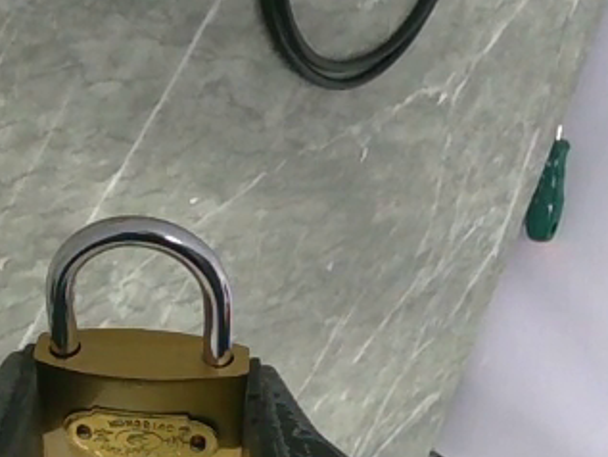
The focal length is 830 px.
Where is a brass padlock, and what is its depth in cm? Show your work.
Position in the image: (142, 388)
Opposite edges: (37, 359), (248, 359)
Span in pixels = 248 - 37 = 211 px
True span ≈ 3.5 cm
Depth = focal length · true span / span in pixels = 830 · 3.5 / 211 = 13.8 cm
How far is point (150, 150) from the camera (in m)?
0.35
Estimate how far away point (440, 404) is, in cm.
70.1
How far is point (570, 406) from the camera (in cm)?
70.0
